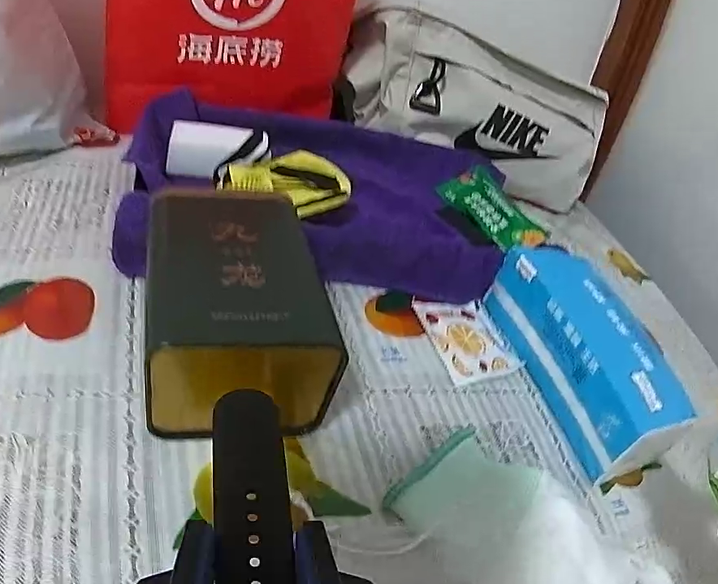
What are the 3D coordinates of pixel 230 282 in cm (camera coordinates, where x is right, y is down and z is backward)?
(-5.3, -0.5, -20.3)

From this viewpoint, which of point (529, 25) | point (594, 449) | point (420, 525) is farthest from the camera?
point (529, 25)

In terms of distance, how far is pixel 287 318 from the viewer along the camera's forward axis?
7.72 inches

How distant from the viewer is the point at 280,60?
1.473ft

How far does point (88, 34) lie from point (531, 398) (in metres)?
0.49

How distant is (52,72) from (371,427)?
0.38m

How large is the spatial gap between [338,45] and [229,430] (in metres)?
0.44

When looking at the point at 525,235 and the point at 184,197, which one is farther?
the point at 525,235

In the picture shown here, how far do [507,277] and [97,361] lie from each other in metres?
0.27

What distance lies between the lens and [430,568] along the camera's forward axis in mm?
194

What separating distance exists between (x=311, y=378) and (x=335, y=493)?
56 millimetres

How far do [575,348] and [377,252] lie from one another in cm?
13.8

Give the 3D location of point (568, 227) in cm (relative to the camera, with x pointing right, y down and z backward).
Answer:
(26.5, -9.2, -59.0)

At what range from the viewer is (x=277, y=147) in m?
0.46

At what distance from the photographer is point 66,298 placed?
24.9 cm

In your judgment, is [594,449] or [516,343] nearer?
[594,449]

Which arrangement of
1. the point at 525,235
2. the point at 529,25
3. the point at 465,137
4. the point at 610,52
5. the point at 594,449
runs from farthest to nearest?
the point at 610,52, the point at 529,25, the point at 465,137, the point at 525,235, the point at 594,449

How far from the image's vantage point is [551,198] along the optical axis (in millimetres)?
594

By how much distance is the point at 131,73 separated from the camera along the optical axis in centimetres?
40.4

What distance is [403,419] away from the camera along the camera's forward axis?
0.852 feet

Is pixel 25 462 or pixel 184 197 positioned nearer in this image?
pixel 25 462

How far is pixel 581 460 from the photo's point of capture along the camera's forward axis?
277 mm

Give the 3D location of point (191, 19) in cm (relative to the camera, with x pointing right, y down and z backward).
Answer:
(-13.3, -25.8, -39.1)
